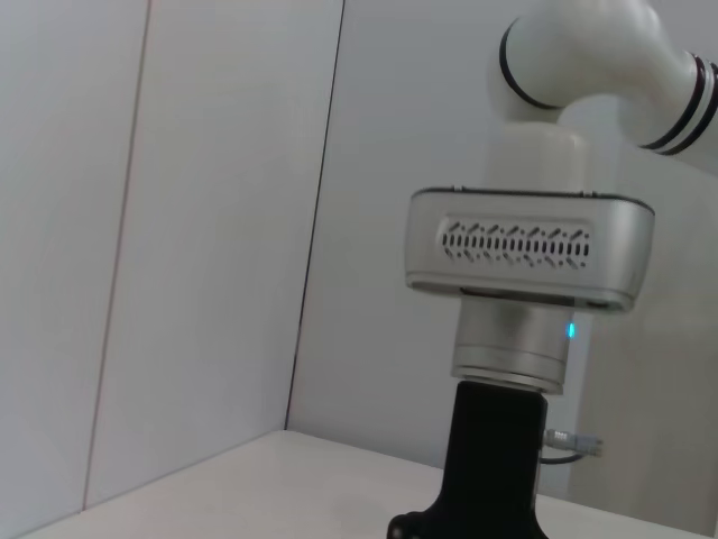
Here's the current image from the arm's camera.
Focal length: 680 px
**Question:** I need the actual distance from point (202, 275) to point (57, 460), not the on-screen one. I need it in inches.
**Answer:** Straight line: 9.0 inches.

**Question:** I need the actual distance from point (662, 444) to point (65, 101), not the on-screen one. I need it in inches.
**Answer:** Straight line: 51.1 inches.

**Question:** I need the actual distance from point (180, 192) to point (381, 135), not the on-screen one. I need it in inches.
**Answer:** Straight line: 13.7 inches.

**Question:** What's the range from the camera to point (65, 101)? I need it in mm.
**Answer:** Maybe 519 millimetres.

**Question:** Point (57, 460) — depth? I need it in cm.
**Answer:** Maybe 56.0 centimetres.

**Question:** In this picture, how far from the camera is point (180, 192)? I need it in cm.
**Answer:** It's 66.0 centimetres away.

